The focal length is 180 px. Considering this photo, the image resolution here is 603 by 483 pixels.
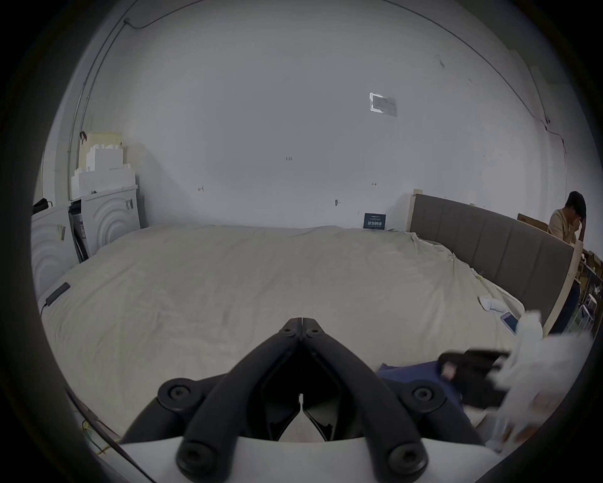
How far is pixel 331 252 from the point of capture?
0.767 m

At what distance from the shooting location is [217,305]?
401mm

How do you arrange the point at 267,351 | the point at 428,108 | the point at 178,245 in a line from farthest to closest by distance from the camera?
the point at 428,108
the point at 178,245
the point at 267,351

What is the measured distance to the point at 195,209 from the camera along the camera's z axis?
114.9cm

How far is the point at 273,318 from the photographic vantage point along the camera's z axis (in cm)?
38.7

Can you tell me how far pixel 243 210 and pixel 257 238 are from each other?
1.234 ft

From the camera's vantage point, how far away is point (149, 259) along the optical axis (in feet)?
1.862

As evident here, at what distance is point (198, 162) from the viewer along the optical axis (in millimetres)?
1043

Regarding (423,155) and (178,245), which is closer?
(178,245)

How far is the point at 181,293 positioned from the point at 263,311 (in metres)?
0.252

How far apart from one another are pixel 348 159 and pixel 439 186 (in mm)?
843

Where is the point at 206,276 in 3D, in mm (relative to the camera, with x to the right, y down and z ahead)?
(-309, 111, 517)

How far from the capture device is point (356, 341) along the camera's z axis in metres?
0.333

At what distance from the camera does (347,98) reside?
0.940m

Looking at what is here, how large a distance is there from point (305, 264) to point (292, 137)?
0.854m

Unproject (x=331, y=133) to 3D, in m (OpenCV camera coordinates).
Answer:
(0.191, -0.721, 1.028)

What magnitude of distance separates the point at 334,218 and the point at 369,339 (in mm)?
965

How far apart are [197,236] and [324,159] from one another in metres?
0.913

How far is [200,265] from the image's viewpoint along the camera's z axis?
22.78 inches

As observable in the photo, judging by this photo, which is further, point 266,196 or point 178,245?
point 266,196

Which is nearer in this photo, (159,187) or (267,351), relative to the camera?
(267,351)

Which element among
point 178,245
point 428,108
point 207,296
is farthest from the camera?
point 428,108

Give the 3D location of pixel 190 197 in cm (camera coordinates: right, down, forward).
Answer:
(-82.5, -33.3, 111.8)
